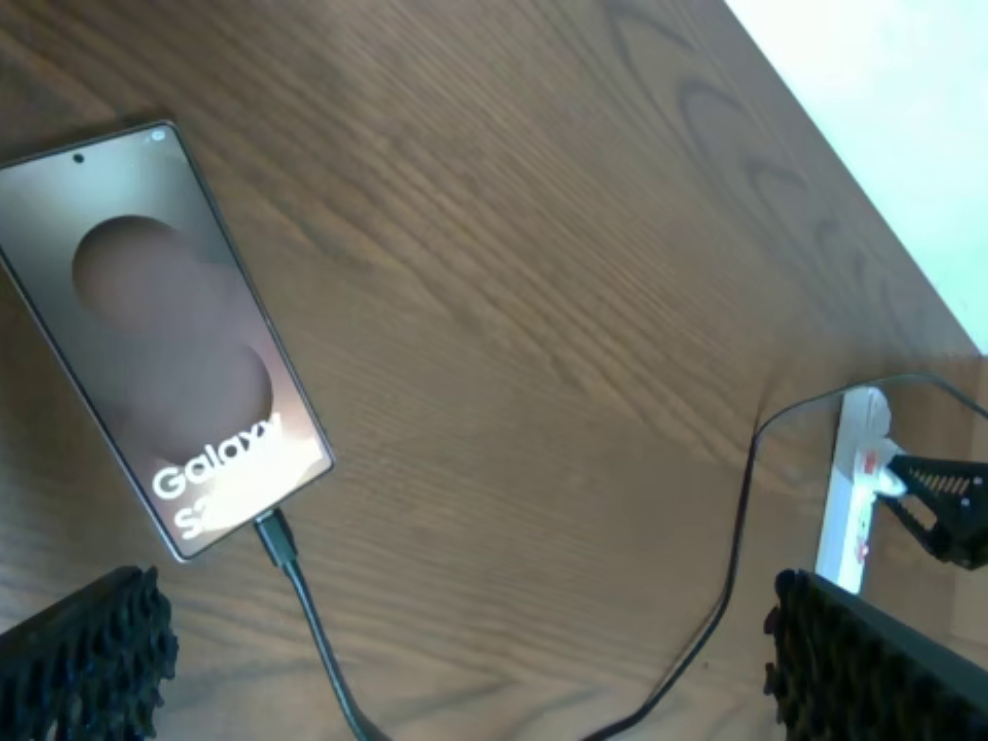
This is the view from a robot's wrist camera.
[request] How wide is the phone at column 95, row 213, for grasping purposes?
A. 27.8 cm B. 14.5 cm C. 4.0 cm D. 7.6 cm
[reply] D
